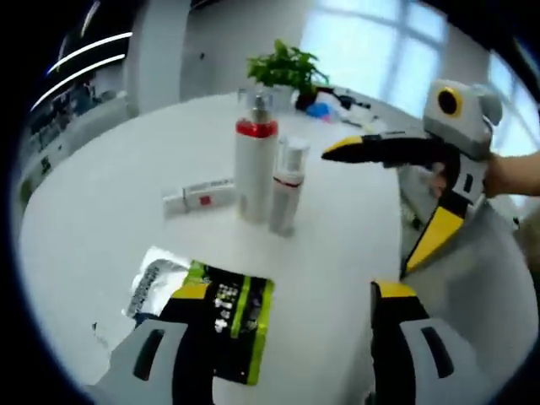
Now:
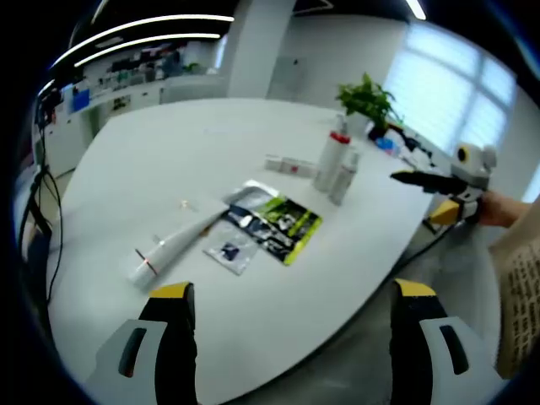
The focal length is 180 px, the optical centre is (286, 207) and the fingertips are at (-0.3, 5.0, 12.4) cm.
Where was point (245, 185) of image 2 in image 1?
[146, 263]
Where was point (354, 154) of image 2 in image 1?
[292, 152]
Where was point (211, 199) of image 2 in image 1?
[113, 314]
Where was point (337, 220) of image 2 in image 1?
[295, 265]
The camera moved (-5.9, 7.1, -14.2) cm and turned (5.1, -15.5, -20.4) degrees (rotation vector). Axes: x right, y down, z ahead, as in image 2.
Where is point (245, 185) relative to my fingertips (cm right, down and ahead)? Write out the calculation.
In image 1: (146, 263)
Lens distortion: noticeable, but triangulation still works here
With the camera's turn undone = (146, 263) rotated by (-5.1, 15.5, 20.4) degrees = (198, 233)
Shift in y = 233 - 185 = 48 px
Pixels from centre = 233 - 207 = 26 px
Depth = (focal length * move down - pixels from centre * move ahead) / shift = (180 * 7.1 - 26 * (-14.2)) / 48 = (1278 - (-369.2)) / 48 = 1647.2 / 48 = 34.3 cm
Right of the camera ~ -8.1 cm
Down from the camera ~ -4.4 cm
Offset = (right, down, depth) - fingertips = (-8.1, -4.4, 34.3) - (-0.3, 5.0, 12.4) = (-7.8, -9.4, 21.9) cm
Between the fingers? no
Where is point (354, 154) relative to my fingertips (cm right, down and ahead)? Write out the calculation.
In image 1: (292, 152)
Lens distortion: too large to triangulate
Estimated depth ~ 29.6 cm
Right of the camera ~ 12.2 cm
Down from the camera ~ -9.5 cm
Offset = (right, down, depth) - fingertips = (12.2, -9.5, 29.6) - (-0.3, 5.0, 12.4) = (12.5, -14.5, 17.2) cm
Between the fingers? no
